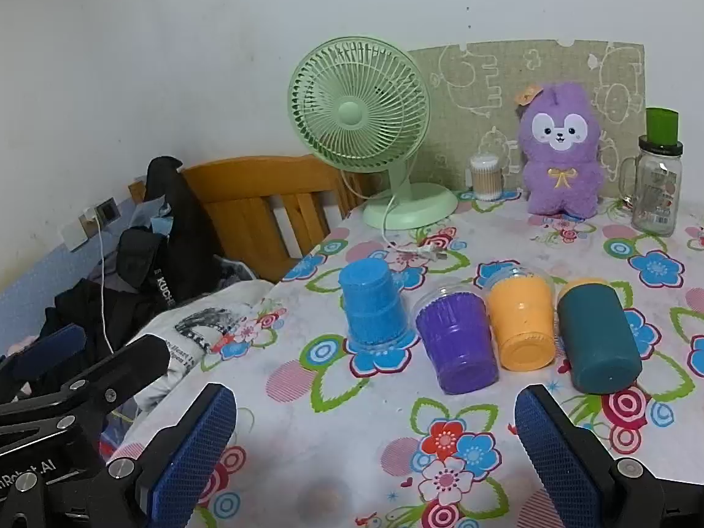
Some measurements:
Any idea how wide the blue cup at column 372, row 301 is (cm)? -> Roughly 5.9 cm
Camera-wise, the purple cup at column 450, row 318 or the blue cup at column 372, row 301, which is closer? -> The purple cup
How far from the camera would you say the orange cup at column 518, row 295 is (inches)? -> Roughly 13.0 in
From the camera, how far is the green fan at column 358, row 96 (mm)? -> Roughly 478 mm
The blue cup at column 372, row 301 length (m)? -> Roughly 0.093 m
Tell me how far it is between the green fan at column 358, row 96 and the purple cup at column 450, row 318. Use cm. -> Roughly 34.1 cm
